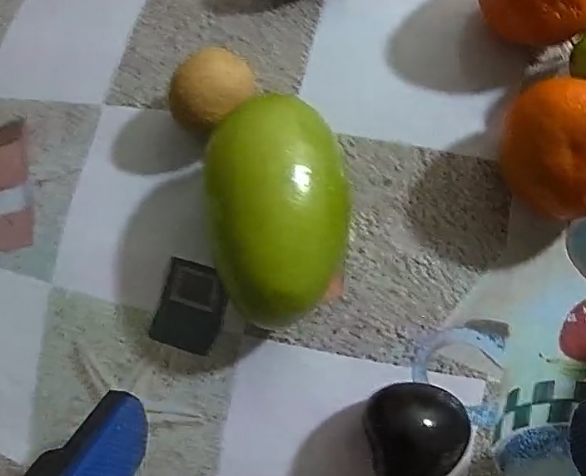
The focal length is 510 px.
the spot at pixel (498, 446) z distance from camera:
12.1 centimetres.
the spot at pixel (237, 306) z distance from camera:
11.9 centimetres.
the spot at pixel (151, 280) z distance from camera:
14.6 centimetres.
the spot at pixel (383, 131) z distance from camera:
14.5 centimetres.
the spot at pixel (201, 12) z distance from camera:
16.4 centimetres.
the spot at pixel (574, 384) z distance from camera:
12.0 centimetres.
